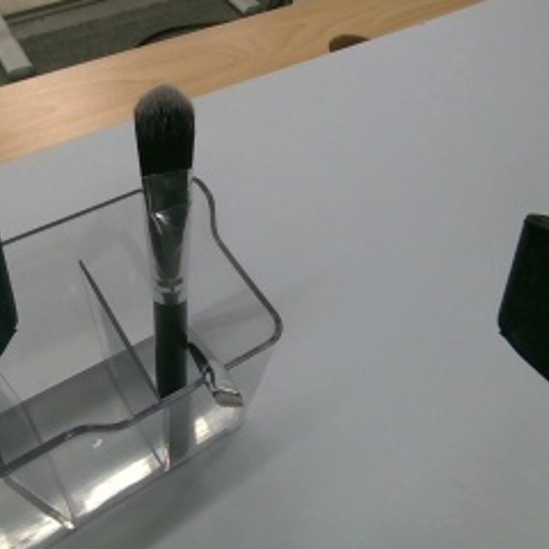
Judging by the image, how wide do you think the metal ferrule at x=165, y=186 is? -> Approximately 12 mm.
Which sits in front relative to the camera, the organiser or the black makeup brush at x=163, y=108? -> The organiser.
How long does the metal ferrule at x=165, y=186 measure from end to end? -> Approximately 44 mm.
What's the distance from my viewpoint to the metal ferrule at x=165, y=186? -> Approximately 152 mm.
